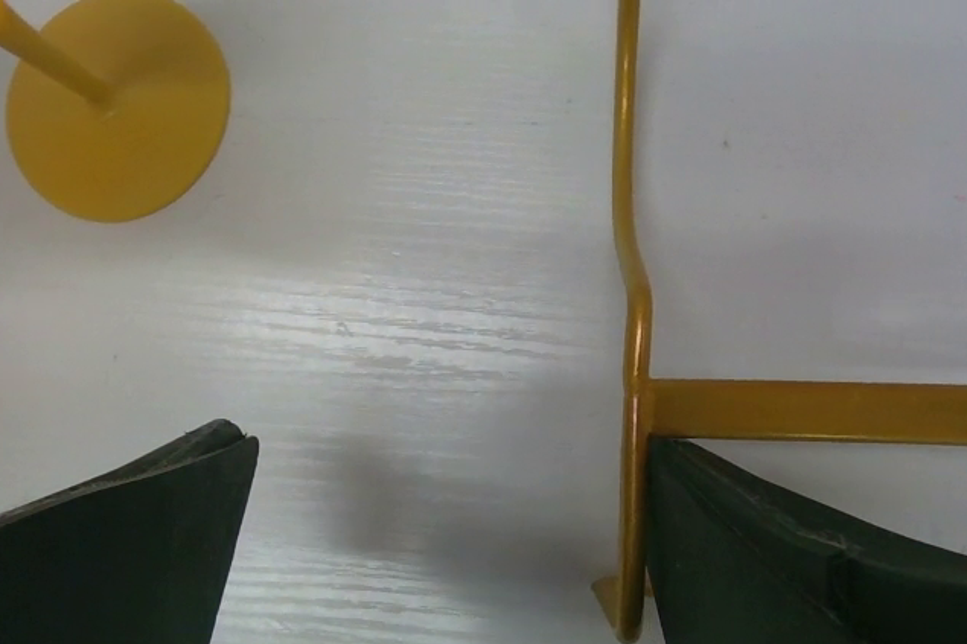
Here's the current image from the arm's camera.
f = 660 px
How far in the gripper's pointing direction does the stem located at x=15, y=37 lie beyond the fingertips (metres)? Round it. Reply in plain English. Counting only the direction the gripper points, the stem located at x=15, y=37 is ahead of the jaw tips by 0.08 m.
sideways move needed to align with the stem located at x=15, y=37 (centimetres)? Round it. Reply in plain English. The left/right displacement of the stem located at x=15, y=37 relative to the tool tip is 11 cm to the left.
